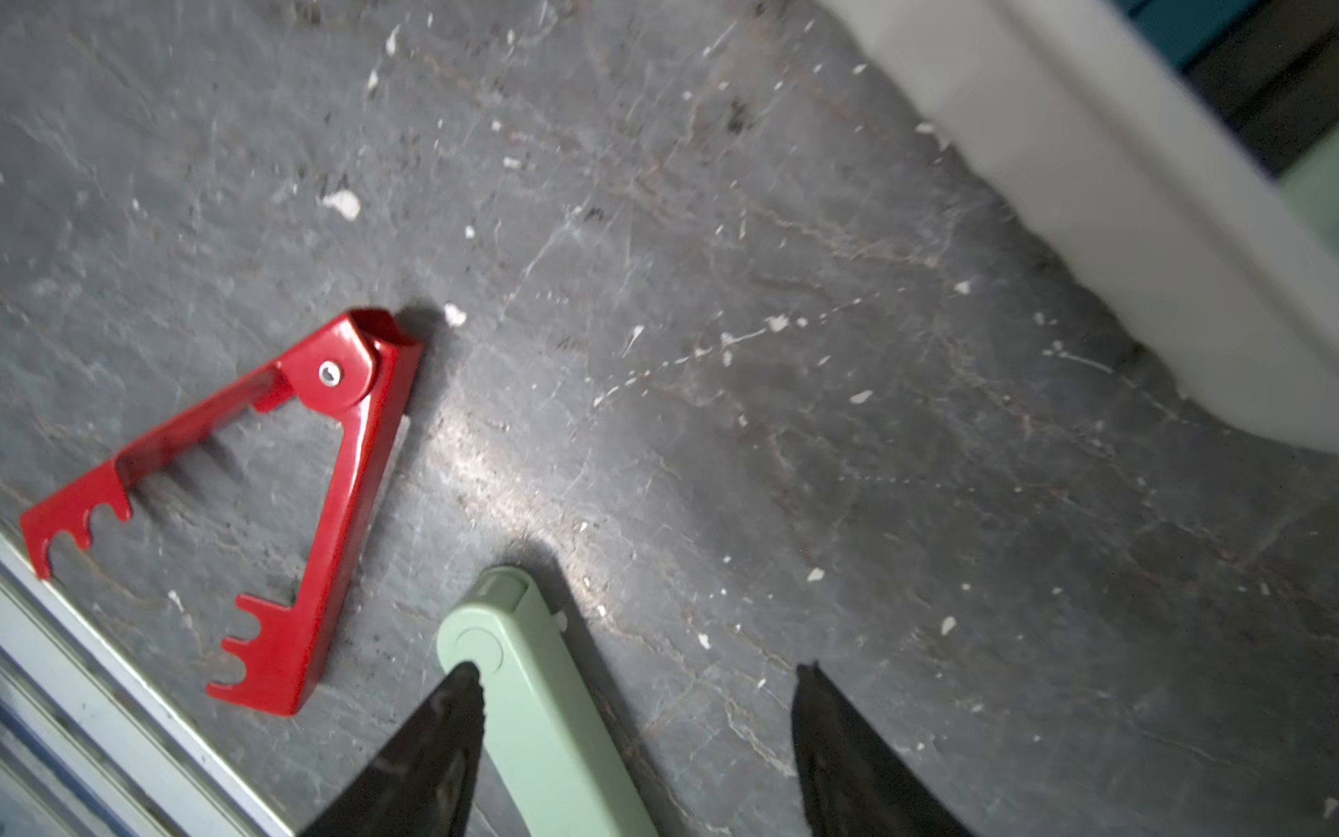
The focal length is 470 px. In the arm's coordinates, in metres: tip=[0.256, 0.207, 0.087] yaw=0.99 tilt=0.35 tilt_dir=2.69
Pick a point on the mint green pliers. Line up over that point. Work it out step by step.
Mint green pliers: at (537, 711)
Going straight down, the gripper lands at: (658, 540)
Gap right in the picture: about -0.040 m
Gap up in the picture: about -0.047 m
Picture right, in the arm's axes = (cos(yaw), sin(yaw)) = (cos(0.99), sin(0.99)) = (0.549, 0.836)
Picture up, in the arm's axes = (-sin(yaw), cos(yaw)) = (-0.836, 0.549)
Move = gap right * picture right + gap up * picture up = -0.040 * (0.549, 0.836) + (-0.047) * (-0.836, 0.549) = (0.017, -0.059) m
Goal = tip + move = (0.256, 0.207) + (0.017, -0.059) = (0.273, 0.148) m
Distance to move = sqrt(0.017^2 + (-0.059)^2) = 0.061 m
Already lined up (within 0.02 m)? 0.061 >= 0.02, so no
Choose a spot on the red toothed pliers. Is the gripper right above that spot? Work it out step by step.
Red toothed pliers: at (330, 533)
Going straight down, the gripper lands at: (658, 540)
Gap right in the picture: about -0.112 m
Gap up in the picture: about 0.007 m
Picture right, in the arm's axes = (cos(yaw), sin(yaw)) = (cos(0.99), sin(0.99)) = (0.549, 0.836)
Picture up, in the arm's axes = (-sin(yaw), cos(yaw)) = (-0.836, 0.549)
Move = gap right * picture right + gap up * picture up = -0.112 * (0.549, 0.836) + 0.007 * (-0.836, 0.549) = (-0.067, -0.090) m
Goal = tip + move = (0.256, 0.207) + (-0.067, -0.090) = (0.189, 0.117) m
Distance to move = sqrt((-0.067)^2 + (-0.090)^2) = 0.112 m
Lined up (within 0.02 m)? 0.112 >= 0.02, so no
